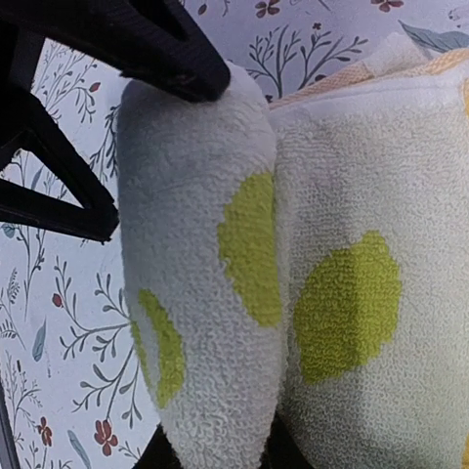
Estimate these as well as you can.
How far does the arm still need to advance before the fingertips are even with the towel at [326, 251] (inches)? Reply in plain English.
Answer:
The approach depth from the fingertips to the towel at [326, 251] is about 0.6 inches.
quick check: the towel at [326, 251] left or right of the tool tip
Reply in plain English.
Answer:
The towel at [326, 251] is positioned to the gripper's right.
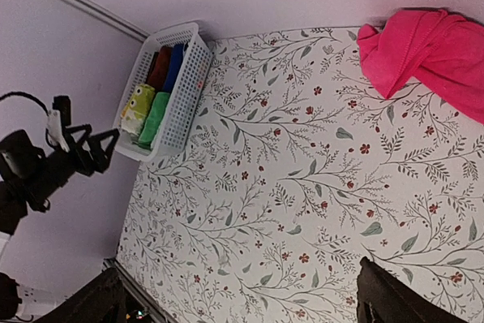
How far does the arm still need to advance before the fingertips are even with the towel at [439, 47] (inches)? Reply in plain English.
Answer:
The approach depth from the fingertips to the towel at [439, 47] is about 11.5 inches.
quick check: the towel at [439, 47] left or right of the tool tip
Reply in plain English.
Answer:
The towel at [439, 47] is positioned to the gripper's right.
